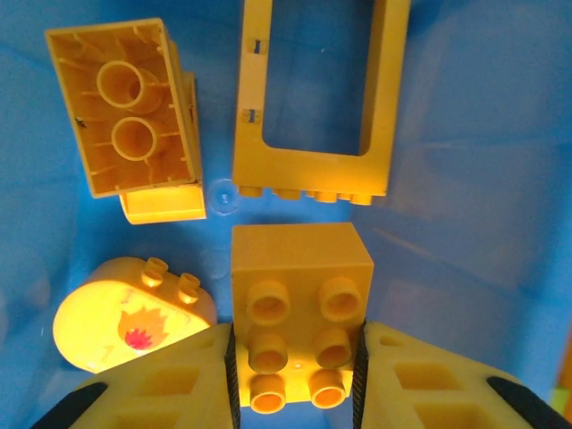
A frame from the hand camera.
In this image, the depth of the spot at (490,349) is roughly 0.085 metres.
Relative to the camera, the spot at (151,372) sits at a depth of 0.068 metres.
Seen from the camera, of the spot at (138,203) and the spot at (531,88) the further one is the spot at (138,203).
The camera sees the spot at (247,266) at a depth of 0.076 metres.
From the spot at (215,415) to the spot at (356,317) it is 0.038 metres.
Looking through the camera, the spot at (356,317) is about 0.084 metres away.
